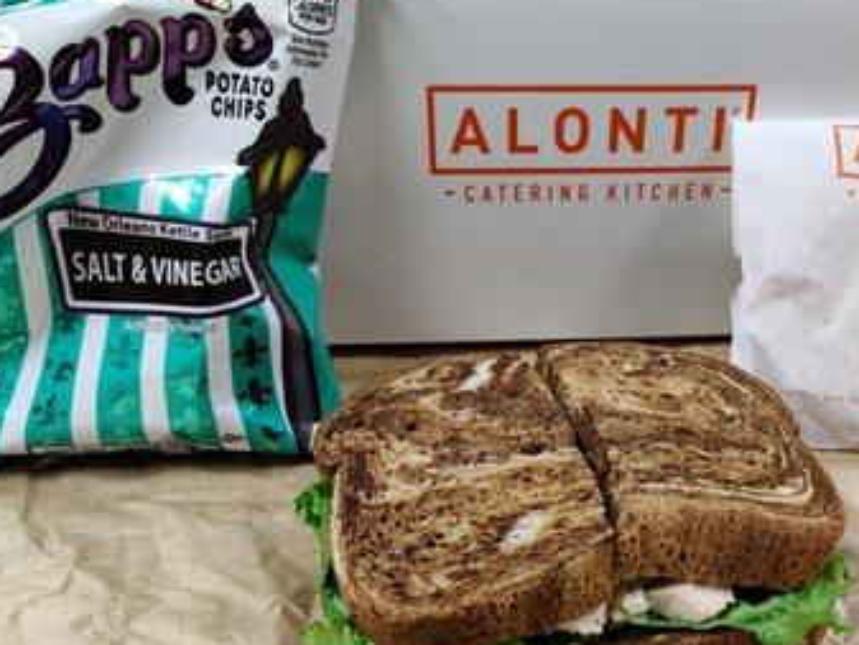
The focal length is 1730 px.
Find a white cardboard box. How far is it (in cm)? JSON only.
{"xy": [590, 47], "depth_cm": 54.1}
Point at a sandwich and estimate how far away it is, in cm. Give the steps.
Location: (567, 536)
Edge pixels: (322, 562), (842, 511)
Apparent size = √((842 - 322)² + (562 - 511)²) = 522 px
Real size ≈ 14.1 cm
Depth = focal length · real size / apparent size = 1730 · 14.1 / 522 = 46.7 cm
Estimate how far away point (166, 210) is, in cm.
50.0
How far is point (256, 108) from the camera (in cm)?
50.6
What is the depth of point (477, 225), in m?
0.568
